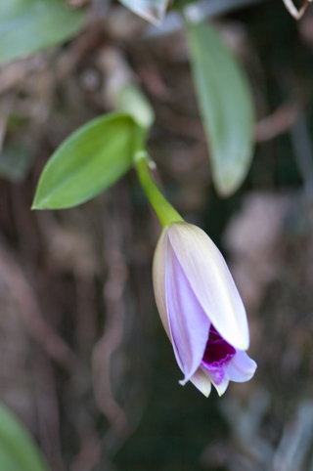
### Answer this for the image: the green stem closer to the camera than the surface at (233, 305)?
Options: No | Yes
No

### Answer this for the image: the surface at (1, 69) closer to the camera than the pale purple petal at (185, 318)?
Options: No | Yes
No

### What's the range from the camera to the purple lip interior?
Options: 10 cm | 5 cm | 22 cm | 2 cm
22 cm

